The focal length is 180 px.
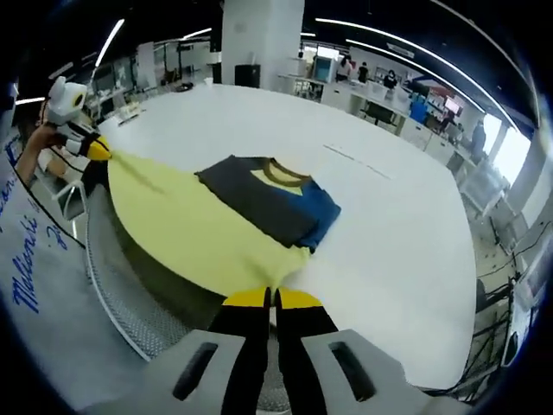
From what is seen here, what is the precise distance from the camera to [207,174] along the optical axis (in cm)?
45.1

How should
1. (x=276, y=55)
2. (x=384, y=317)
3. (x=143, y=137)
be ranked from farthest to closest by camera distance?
(x=276, y=55) → (x=143, y=137) → (x=384, y=317)

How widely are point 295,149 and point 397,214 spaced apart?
0.389 meters

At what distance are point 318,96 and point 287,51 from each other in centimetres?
116.9

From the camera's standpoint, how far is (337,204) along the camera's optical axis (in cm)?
43.4

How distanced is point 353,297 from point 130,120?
141.8 cm

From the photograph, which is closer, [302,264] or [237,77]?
[302,264]

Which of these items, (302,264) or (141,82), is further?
(141,82)

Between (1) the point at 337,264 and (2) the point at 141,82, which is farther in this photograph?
(2) the point at 141,82

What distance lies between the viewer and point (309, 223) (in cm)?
36.3

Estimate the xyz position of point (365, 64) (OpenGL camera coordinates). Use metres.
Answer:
(3.157, 4.924, -4.222)

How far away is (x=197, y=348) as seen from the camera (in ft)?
0.158

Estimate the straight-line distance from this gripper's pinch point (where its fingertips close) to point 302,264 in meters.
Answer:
0.194

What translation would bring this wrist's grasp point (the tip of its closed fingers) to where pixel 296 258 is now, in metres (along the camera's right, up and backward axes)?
(0.030, -0.035, -0.184)

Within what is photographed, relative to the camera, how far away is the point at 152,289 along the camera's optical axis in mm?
256

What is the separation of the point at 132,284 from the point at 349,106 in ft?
8.929

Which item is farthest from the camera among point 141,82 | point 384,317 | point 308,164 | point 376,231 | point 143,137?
point 141,82

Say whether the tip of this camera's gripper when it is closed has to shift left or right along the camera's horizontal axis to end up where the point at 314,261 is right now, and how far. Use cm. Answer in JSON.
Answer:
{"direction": "right", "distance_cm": 6.5}

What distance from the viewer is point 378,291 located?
28.3 centimetres

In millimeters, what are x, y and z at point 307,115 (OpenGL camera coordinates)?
(178, 483, -860)

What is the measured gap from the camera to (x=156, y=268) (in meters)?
0.287

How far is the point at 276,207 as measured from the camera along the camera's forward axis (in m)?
0.385

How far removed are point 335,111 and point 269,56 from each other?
7.112 feet

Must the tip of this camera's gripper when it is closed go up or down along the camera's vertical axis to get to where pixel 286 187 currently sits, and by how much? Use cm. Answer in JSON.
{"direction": "up", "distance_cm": 10.6}

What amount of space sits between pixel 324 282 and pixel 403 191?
449 millimetres

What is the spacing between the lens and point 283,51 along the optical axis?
7.427 ft

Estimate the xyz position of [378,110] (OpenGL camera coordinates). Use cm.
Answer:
(185.9, 171.5, -248.7)
